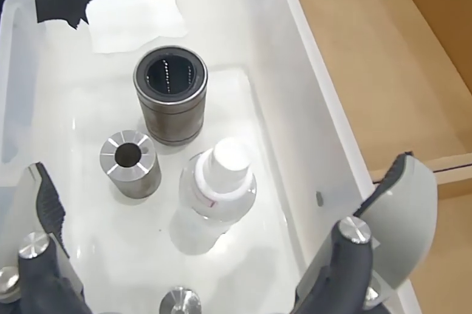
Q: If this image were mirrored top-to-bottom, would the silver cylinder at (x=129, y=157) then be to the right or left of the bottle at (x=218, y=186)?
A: Left
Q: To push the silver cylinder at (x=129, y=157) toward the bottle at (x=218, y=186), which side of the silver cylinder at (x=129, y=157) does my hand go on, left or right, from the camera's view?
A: Left
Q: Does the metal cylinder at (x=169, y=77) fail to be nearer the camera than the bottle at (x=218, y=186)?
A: Yes
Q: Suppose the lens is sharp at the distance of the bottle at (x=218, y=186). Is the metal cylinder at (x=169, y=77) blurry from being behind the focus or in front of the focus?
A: Behind the focus
